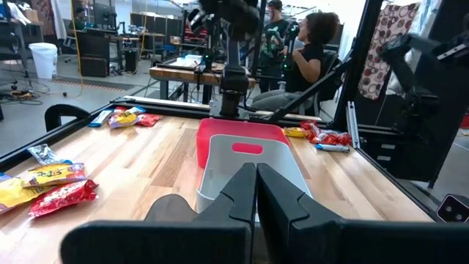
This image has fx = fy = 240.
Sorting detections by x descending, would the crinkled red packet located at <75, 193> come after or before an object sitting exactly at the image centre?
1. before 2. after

2. after

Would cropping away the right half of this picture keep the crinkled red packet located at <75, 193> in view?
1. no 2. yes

2. yes

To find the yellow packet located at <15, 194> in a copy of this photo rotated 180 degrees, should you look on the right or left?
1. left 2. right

2. right

